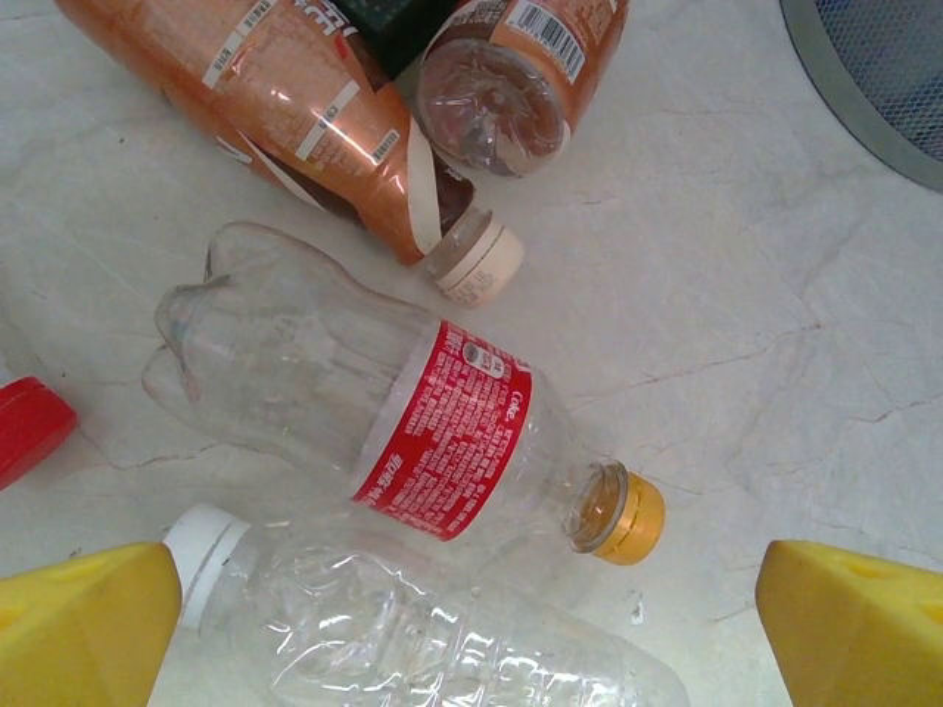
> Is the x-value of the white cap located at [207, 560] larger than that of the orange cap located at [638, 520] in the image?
no
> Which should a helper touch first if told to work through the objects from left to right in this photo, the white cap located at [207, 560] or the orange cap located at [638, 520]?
the white cap
